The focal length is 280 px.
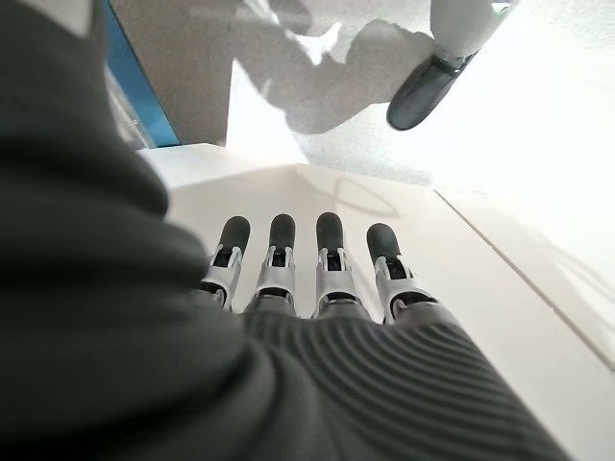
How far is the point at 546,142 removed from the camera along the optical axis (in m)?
0.446

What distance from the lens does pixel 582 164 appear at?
0.441 m

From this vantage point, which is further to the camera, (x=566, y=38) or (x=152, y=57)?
(x=152, y=57)

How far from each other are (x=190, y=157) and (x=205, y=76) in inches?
10.03

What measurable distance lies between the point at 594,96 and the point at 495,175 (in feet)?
0.543

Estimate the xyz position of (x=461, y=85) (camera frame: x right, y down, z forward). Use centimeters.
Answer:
(28.4, -23.1, 45.1)

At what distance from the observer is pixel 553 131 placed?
437 mm

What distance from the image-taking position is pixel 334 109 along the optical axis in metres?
0.519

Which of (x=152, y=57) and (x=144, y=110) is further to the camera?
(x=152, y=57)

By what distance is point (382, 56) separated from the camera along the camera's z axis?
46.1 centimetres

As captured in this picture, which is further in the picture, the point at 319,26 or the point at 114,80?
the point at 319,26

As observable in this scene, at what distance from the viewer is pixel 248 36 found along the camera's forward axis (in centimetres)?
51.0

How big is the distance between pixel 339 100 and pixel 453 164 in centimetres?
22.7

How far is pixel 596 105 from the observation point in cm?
41.1

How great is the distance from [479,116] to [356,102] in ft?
0.651

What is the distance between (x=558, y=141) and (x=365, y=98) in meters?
0.307

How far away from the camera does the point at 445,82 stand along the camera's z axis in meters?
0.421

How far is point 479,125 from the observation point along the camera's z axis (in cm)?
46.4

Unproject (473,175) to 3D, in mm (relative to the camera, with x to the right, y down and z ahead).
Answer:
(330, -98, 492)

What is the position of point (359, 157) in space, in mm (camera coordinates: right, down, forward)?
(147, -141, 538)

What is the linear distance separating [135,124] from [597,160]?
68.8 cm
